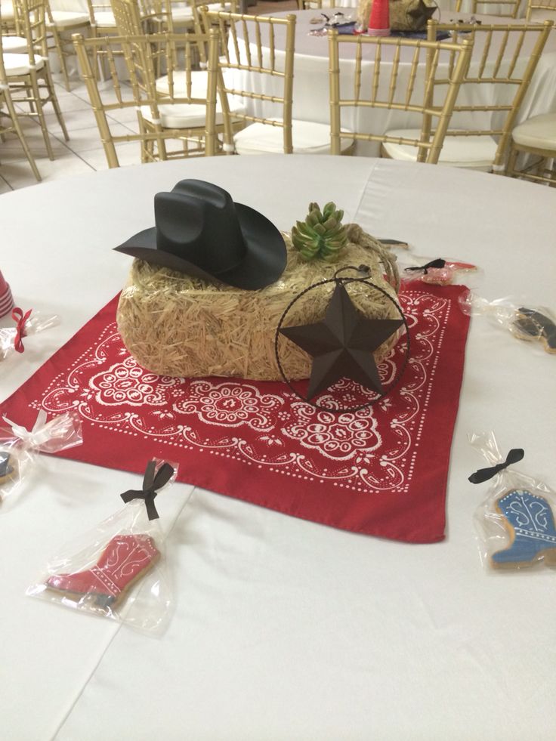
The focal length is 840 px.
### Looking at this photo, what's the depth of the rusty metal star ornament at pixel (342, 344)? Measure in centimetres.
Approximately 99.7 cm.

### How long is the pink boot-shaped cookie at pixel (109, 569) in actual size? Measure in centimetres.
Approximately 11.0 cm.

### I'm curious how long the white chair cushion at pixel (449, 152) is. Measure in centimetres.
Approximately 32.3 cm.

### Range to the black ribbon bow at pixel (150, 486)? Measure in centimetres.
Approximately 91.1 cm.

